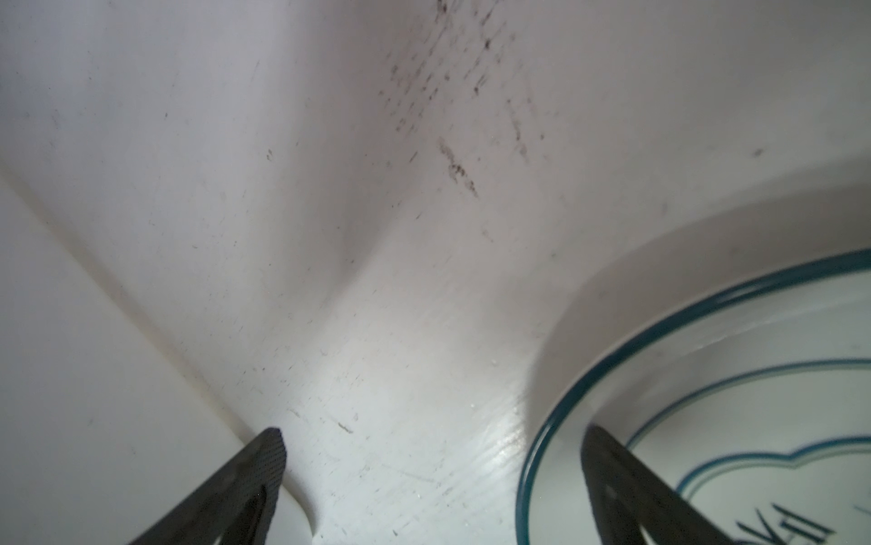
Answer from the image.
Query: from the fingertips, is the thin-ringed white plate at pixel (754, 401) under 5 cm away
Result: No.
